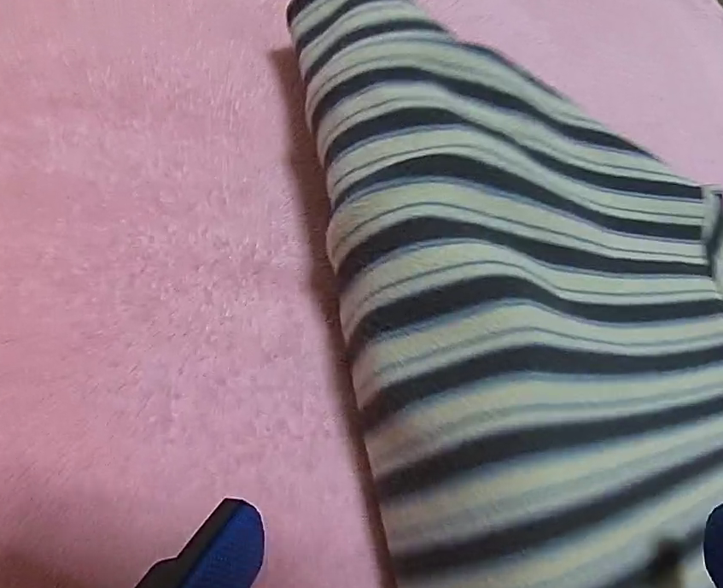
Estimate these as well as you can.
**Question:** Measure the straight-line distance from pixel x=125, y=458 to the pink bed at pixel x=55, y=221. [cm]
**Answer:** Close to 6.0 cm.

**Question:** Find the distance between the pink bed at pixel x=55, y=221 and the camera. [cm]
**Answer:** Approximately 11.2 cm.

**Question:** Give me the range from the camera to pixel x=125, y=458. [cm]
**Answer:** That's 9.3 cm.

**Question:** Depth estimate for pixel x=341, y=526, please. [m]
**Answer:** Somewhere near 0.099 m.

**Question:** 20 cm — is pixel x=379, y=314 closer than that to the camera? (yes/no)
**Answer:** Yes.

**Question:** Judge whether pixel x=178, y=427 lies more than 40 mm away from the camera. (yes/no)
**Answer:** Yes.

